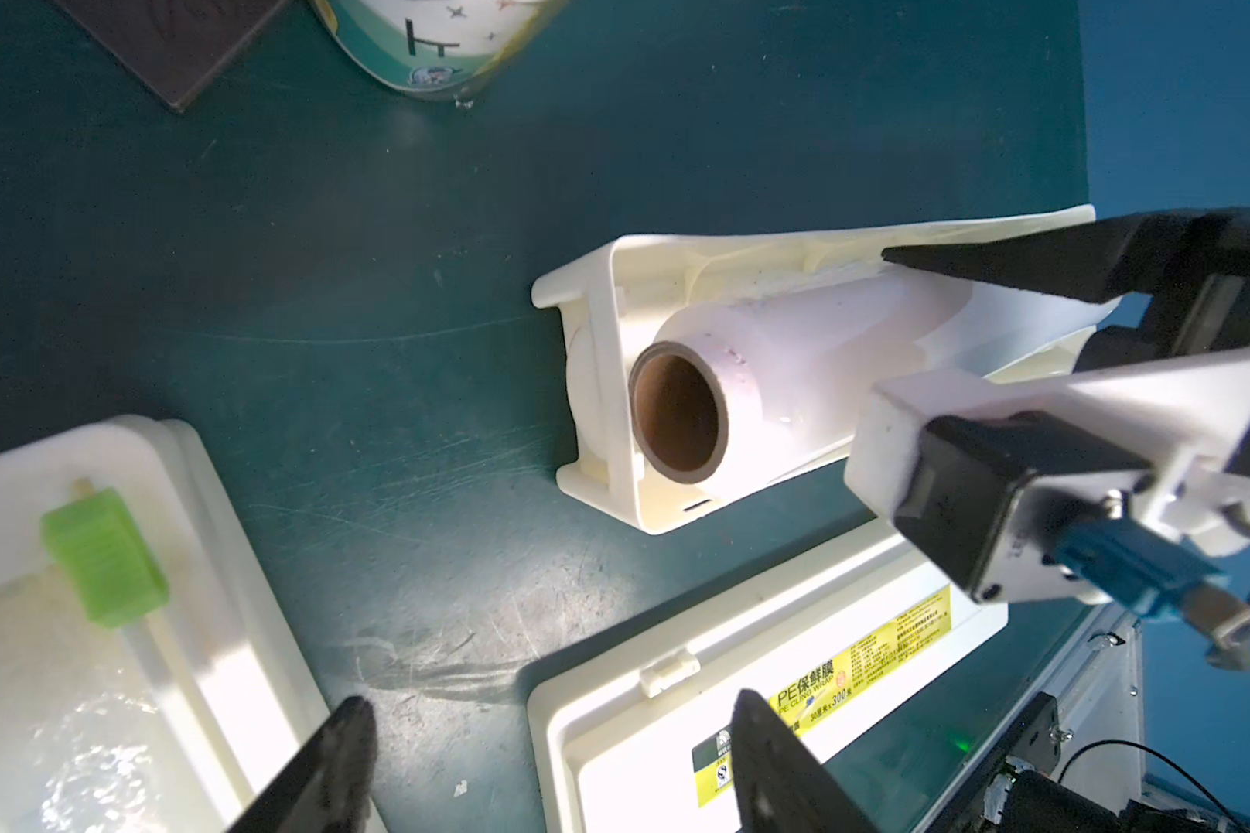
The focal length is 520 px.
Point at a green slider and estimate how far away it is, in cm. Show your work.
Pixel: (102, 563)
Edge pixels: (71, 501), (137, 620)
Size in pixels = √((137 − 71)² + (620 − 501)²) = 136 px
Physical size ≈ 2.3 cm
Distance = focal length × physical size ÷ size in pixels = 520 × 2.3 ÷ 136 = 8.8 cm
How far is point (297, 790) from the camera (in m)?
0.071
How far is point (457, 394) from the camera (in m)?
0.201
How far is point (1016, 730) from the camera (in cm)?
41.5
